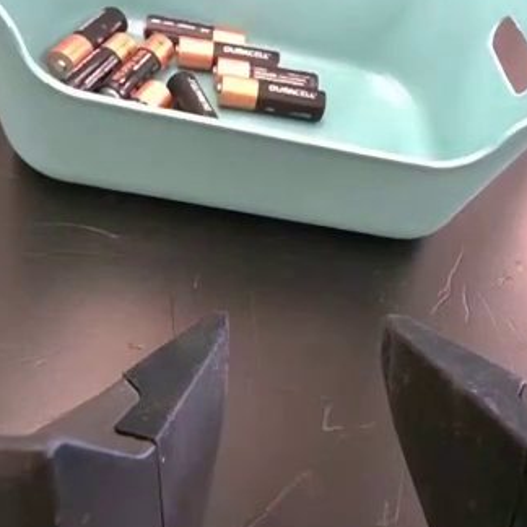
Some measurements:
Pointing the TCP at the copper-topped battery at x=199, y=52 means moving it in the image up.
From the end effector fingertips to the dark battery at x=195, y=98 it is 17.4 cm.
The horizontal and vertical correction to target the teal tray at x=383, y=18 is 5.5 cm right and 7.7 cm up.
Projected onto the approach axis, the distance from the fingertips to the teal tray at x=383, y=18 comes to 21.0 cm.
The lateral offset of the copper-topped battery at x=199, y=52 from the gripper fingertips is 4.2 cm left.
In the gripper's forward direction, the gap from the tips to the copper-topped battery at x=199, y=52 measures 19.4 cm.
